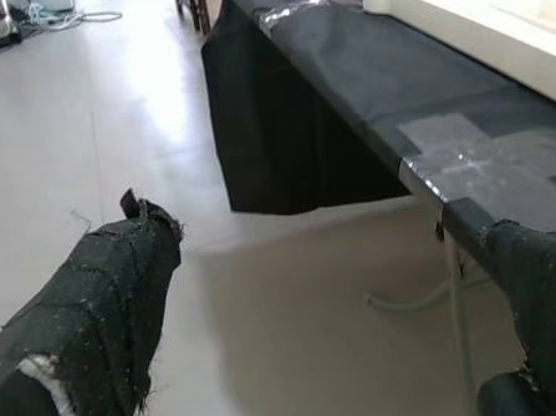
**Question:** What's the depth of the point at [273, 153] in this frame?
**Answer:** 97.5 cm

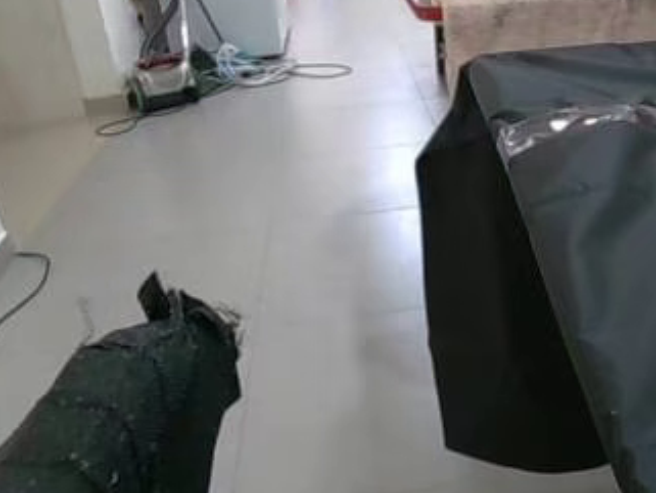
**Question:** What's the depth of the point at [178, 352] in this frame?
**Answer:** 9.0 cm

